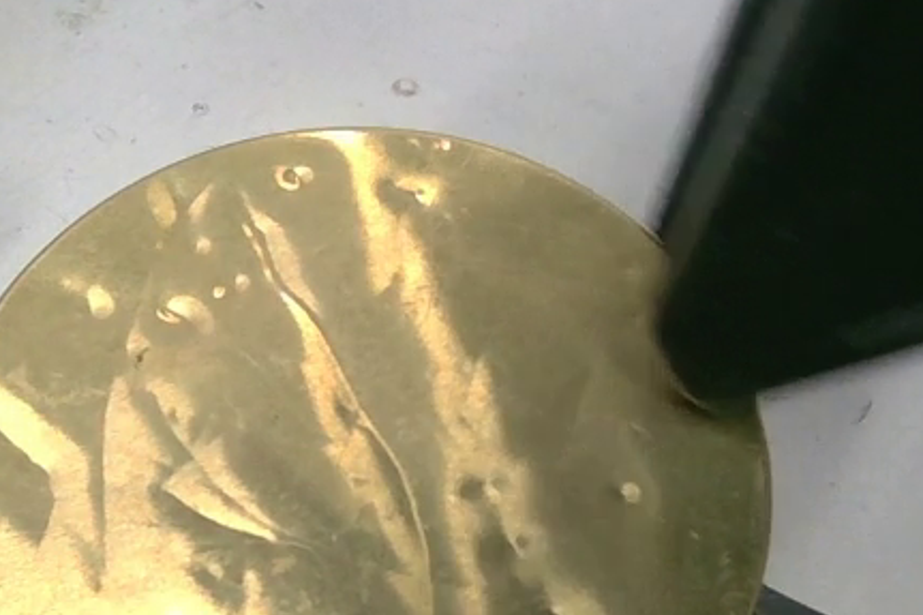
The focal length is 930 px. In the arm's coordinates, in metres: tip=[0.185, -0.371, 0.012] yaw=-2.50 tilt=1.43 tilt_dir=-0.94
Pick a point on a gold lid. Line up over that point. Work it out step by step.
Gold lid: at (343, 511)
Spot straight below the gripper: (367, 530)
Error right in the image: about -0.003 m
Error up in the image: about -0.025 m, ignoring height (the point only appears above the landing spot because of the viewpoint)
Image right, in the arm's axes = (cos(yaw), sin(yaw)) = (cos(-2.50), sin(-2.50)) = (-0.801, -0.598)
Image up, in the arm's axes = (-sin(yaw), cos(yaw)) = (0.598, -0.801)
Move = error right * image right + error up * image up = -0.003 * (-0.801, -0.598) + (-0.025) * (0.598, -0.801) = (-0.013, 0.022) m
New position = tip + move = (0.185, -0.371) + (-0.013, 0.022) = (0.172, -0.349) m
Distance to move = sqrt((-0.013)^2 + 0.022^2) = 0.026 m
Lined up already (within 0.02 m)? 0.026 >= 0.02, so no
